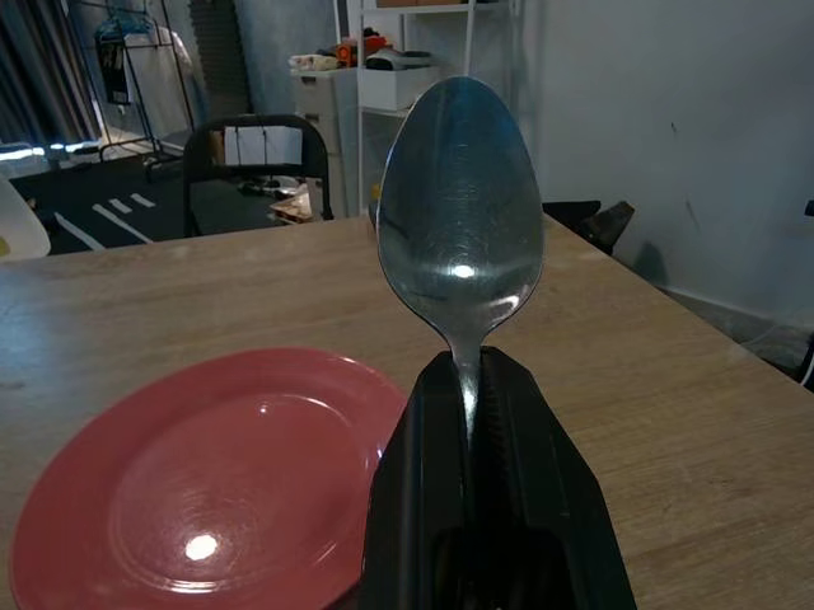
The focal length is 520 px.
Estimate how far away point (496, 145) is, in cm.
12.8
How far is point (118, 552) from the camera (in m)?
0.251
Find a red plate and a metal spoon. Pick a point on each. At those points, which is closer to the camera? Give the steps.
Red plate: at (213, 492), depth ≈ 28.4 cm
Metal spoon: at (459, 223), depth ≈ 12.1 cm
Depths: 12.1 < 28.4
Closer to the camera: metal spoon
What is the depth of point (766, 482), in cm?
27.7
